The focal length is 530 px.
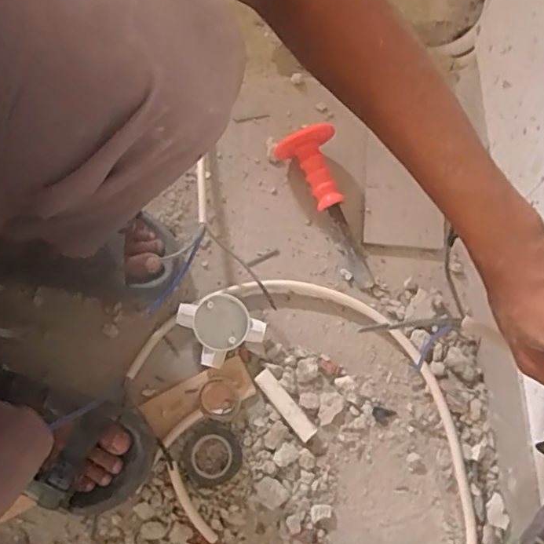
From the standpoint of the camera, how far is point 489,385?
590mm

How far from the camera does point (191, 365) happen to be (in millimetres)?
616

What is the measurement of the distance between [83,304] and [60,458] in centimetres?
17.9

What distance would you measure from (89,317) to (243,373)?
0.649 ft

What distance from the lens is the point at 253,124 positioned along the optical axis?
0.702 meters

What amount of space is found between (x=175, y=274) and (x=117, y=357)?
12.0cm

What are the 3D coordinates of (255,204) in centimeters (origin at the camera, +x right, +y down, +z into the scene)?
(-2.1, -8.6, 67.7)

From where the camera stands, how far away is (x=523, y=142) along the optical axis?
503mm

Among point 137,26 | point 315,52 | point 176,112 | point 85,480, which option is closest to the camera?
point 137,26

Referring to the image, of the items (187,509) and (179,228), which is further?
(179,228)

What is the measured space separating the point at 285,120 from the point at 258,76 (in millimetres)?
80

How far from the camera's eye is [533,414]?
48.8 cm

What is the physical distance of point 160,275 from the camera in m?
0.614

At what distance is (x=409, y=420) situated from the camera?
1.958 feet

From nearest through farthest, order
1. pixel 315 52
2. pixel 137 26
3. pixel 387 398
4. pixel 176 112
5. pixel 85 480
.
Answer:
pixel 137 26 → pixel 176 112 → pixel 315 52 → pixel 85 480 → pixel 387 398

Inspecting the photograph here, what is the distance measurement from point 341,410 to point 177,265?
249mm

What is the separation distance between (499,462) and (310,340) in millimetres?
235

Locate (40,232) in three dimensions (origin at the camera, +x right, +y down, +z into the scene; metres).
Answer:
(-0.226, -0.038, 0.513)

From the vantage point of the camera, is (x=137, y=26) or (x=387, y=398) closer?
(x=137, y=26)

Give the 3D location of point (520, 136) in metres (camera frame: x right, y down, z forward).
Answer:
(0.234, -0.128, 0.506)

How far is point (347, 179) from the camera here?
69.2cm

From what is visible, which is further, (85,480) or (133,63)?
(85,480)

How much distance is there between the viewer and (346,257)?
0.648m
